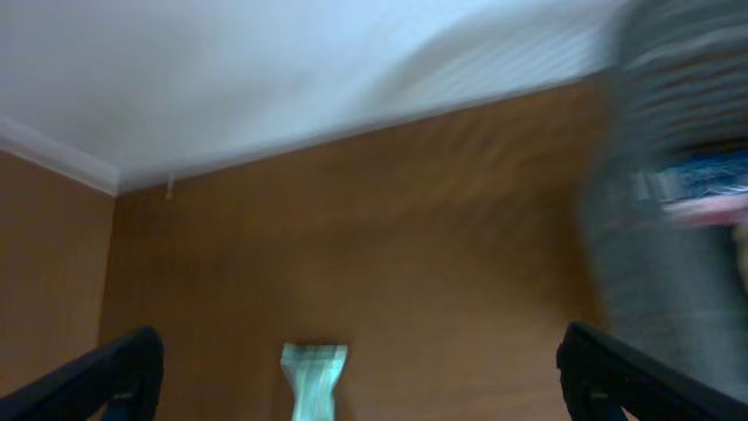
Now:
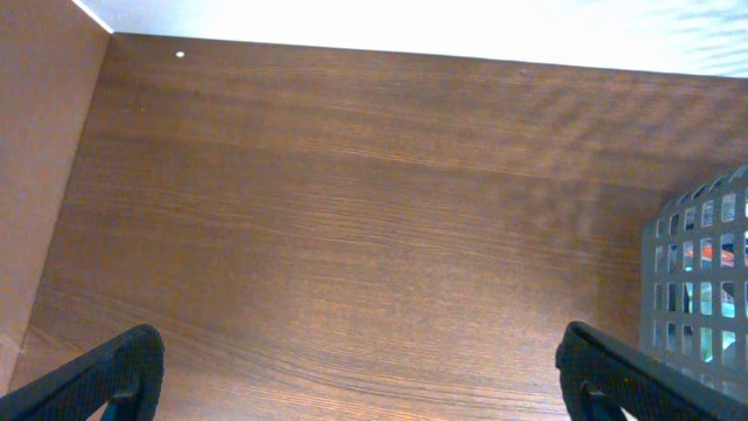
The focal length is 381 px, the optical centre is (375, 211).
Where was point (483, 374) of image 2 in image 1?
[477, 385]
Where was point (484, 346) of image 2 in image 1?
[471, 358]
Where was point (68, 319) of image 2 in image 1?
out of view
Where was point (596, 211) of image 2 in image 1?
[533, 211]
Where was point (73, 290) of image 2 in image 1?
hidden
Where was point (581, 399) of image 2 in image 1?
on the gripper
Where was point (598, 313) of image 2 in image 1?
[563, 300]
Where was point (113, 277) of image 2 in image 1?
hidden
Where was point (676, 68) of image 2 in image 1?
[560, 77]
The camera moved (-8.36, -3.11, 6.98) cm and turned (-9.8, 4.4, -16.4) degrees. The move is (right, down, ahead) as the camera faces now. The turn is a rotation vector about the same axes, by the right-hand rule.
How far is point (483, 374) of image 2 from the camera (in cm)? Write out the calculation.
In image 1: (477, 385)
Lens distortion: small
Without the rotation = (477, 385) rotated by (9.8, -4.4, 16.4) degrees = (401, 326)
Disparity in x = 401 - 483 = -82 px
Pixels from centre = 401 - 375 = 26 px
Depth = (focal length × move right - pixels from centre × move ahead) / disparity = (381 × (-8.36) - 26 × 6.98) / (-82) = (-3185.16 - 181.48) / (-82) = -3366.64 / (-82) = 41.1 cm
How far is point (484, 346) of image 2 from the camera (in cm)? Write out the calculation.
In image 1: (471, 358)
Lens distortion: small
Without the rotation = (471, 358) rotated by (9.8, -4.4, 16.4) degrees = (403, 302)
Disparity in x = 403 - 484 = -81 px
Pixels from centre = 403 - 375 = 28 px
Depth = (focal length × move right - pixels from centre × move ahead) / disparity = (381 × (-8.36) - 28 × 6.98) / (-81) = (-3185.16 - 195.44) / (-81) = -3380.6 / (-81) = 41.7 cm
